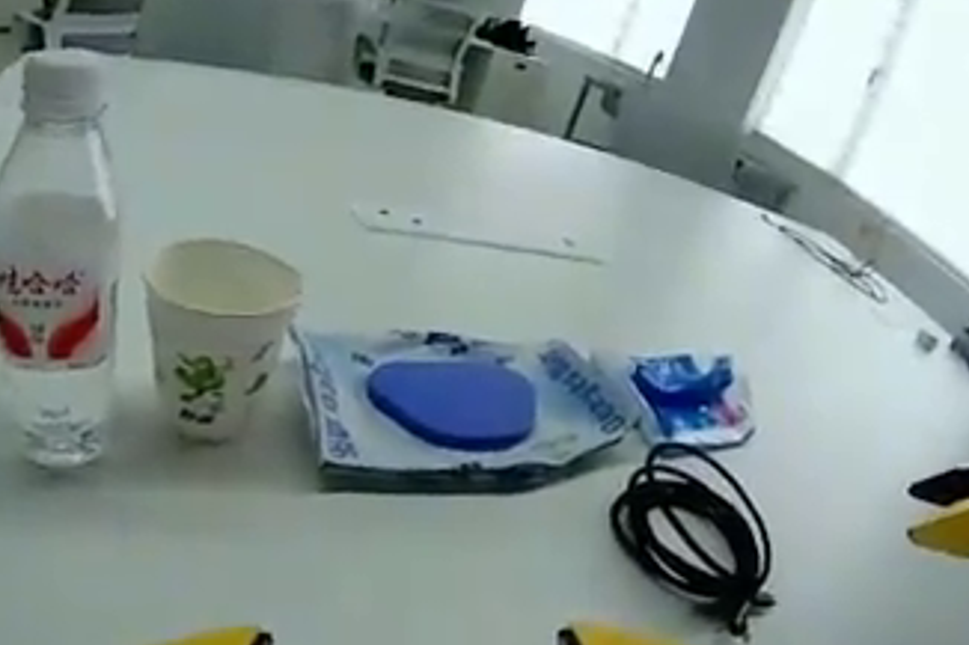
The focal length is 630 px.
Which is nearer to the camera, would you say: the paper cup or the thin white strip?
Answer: the paper cup
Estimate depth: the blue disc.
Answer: 363mm, roughly.
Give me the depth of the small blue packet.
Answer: Depth: 446mm.
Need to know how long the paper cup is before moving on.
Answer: It's 93mm long.
